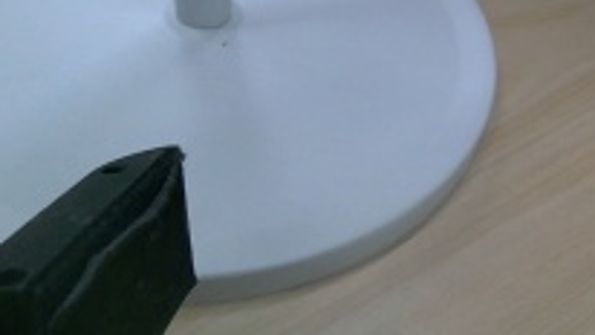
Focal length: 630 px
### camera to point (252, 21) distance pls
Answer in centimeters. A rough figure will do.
about 22 cm

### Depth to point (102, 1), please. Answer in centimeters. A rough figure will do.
about 22 cm

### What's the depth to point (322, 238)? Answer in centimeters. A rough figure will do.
about 17 cm

